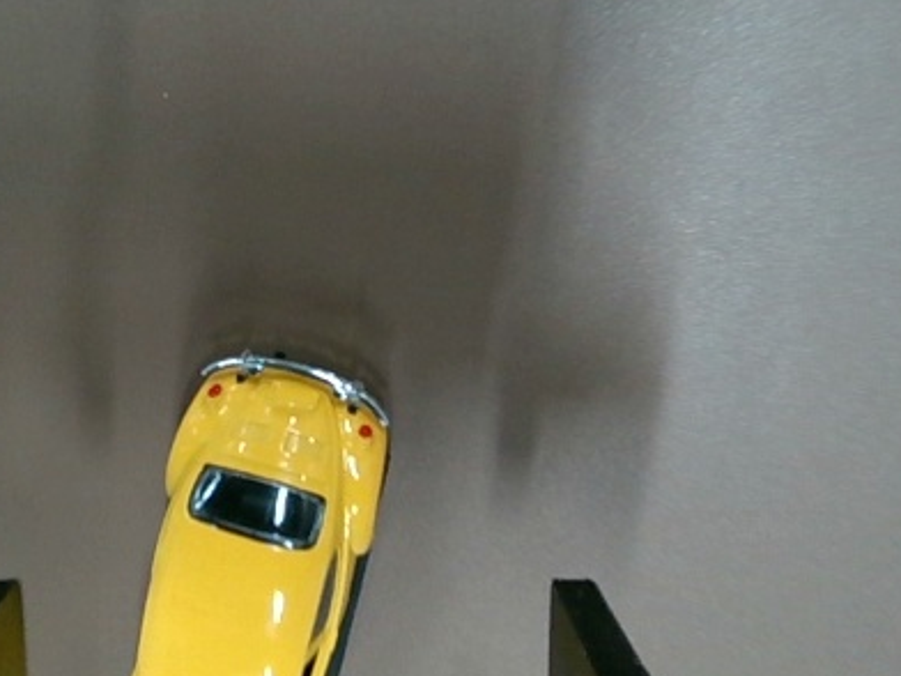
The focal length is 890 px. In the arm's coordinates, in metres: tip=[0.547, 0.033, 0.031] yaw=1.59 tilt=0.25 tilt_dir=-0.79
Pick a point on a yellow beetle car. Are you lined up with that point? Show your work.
Yellow beetle car: pixel (279, 456)
Where the gripper would land: (299, 570)
Offset right in the picture ≈ -0.006 m
Offset up in the picture ≈ 0.019 m
Picture right, in the arm's axes = (cos(yaw), sin(yaw)) = (cos(1.59), sin(1.59)) = (-0.019, 1.000)
Picture up, in the arm's axes = (-sin(yaw), cos(yaw)) = (-1.000, -0.019)
Move = offset right × picture right + offset up × picture up = -0.006 × (-0.019, 1.000) + 0.019 × (-1.000, -0.019) = (-0.019, -0.006) m
Goal = tip + move = (0.547, 0.033) + (-0.019, -0.006) = (0.528, 0.027) m
Distance to move = √((-0.019)² + (-0.006)²) = 0.01992 m
Lined up (within 0.02 m)? 0.01992 < 0.02, so yes
